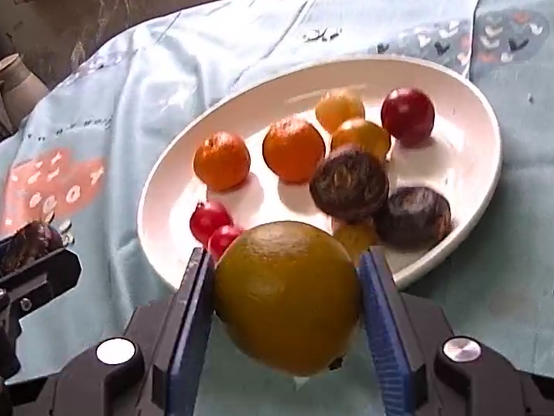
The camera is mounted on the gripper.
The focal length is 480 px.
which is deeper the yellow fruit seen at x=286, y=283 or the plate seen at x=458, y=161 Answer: Looks like the plate.
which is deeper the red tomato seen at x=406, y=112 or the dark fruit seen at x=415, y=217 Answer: Looks like the red tomato.
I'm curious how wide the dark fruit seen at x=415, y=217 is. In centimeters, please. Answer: It's about 4.2 centimeters across.
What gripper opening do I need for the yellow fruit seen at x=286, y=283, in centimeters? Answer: Close to 3.7 centimeters.
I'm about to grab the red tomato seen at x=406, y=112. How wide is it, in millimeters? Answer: Looks like 40 millimeters.
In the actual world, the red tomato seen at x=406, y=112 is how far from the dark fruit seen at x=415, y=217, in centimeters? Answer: I get 9.4 centimeters.
